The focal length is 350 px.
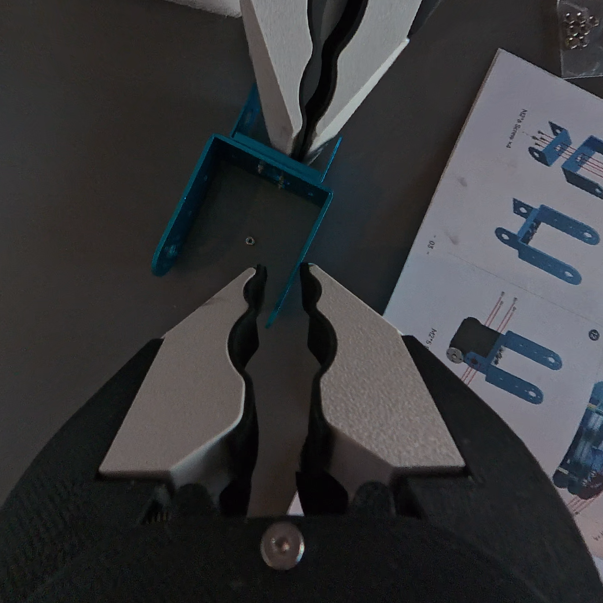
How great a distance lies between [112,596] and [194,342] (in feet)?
0.18

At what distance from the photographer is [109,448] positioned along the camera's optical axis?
0.07 meters

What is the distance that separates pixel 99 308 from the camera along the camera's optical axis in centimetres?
16.4

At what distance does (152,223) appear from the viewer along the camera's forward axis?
166mm

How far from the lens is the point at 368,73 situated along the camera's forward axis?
12.9 cm

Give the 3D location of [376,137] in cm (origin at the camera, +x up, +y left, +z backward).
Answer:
(8.0, -3.6, -17.3)

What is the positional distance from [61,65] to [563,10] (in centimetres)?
24.5

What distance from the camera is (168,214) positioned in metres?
0.17

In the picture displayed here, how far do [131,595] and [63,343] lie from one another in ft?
0.49

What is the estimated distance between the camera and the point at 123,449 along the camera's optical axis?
2.60 inches

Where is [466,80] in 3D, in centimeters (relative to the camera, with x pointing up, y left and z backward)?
(10.9, -8.1, -17.7)

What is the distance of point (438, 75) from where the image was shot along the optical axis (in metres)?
0.18

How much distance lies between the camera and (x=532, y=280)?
17.3cm

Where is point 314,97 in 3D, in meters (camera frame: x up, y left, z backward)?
(0.083, -0.005, -0.143)

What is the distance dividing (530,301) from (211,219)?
0.16 metres

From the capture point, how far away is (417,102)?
17.5cm
